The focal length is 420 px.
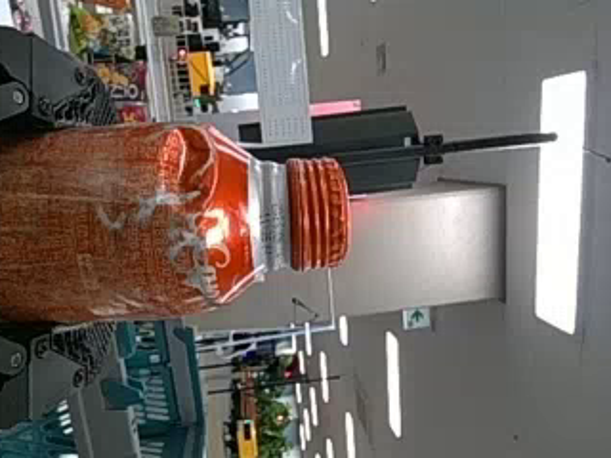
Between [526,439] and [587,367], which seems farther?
[526,439]

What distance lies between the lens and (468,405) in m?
3.226

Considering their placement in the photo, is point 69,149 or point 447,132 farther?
point 447,132

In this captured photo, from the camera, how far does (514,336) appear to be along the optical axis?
2614 mm

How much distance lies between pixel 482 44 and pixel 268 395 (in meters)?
6.107

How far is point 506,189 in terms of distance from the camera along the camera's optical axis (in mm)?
2543

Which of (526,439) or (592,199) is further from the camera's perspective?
(526,439)

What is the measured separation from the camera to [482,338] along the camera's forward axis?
2.948 m

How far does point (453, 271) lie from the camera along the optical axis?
2583 mm

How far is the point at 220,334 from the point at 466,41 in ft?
8.130

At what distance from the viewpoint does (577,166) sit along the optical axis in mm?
1973

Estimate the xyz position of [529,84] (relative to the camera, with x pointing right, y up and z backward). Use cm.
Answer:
(118.1, 76.4, -228.1)

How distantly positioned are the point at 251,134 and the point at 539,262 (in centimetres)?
166.2

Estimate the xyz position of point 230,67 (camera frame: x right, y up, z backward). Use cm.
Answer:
(-142.2, 302.9, -763.8)

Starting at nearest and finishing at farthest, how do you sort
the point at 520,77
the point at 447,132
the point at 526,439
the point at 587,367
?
the point at 587,367 < the point at 520,77 < the point at 526,439 < the point at 447,132

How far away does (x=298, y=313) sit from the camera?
247.3 centimetres

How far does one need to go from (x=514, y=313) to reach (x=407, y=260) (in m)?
0.726

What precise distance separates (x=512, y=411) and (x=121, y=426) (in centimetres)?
295.6

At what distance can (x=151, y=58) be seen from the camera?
4.744 ft

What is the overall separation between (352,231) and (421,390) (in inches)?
91.89

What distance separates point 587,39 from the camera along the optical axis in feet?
6.272

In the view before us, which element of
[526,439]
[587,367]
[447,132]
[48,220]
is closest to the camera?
[48,220]

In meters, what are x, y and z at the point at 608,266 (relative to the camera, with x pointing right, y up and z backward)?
(1.318, -0.163, -1.917)
